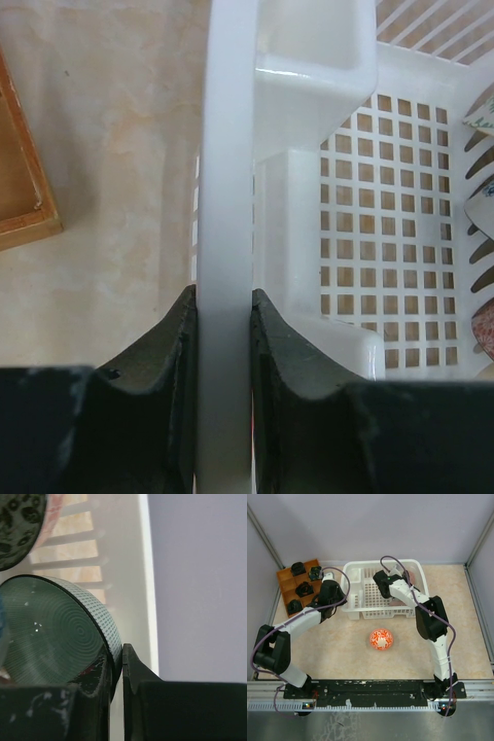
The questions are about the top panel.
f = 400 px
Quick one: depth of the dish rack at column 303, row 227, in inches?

Estimated at 10.7 in.

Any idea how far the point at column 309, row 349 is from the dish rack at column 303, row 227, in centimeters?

The distance is about 18.5 cm.

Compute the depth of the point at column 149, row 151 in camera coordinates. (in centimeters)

The point at column 149, row 151 sits about 26.2 cm away.

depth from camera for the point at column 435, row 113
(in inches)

13.0 in, roughly.

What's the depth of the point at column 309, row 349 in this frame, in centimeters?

Approximately 9.1 cm.

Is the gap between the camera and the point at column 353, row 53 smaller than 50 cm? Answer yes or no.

Yes

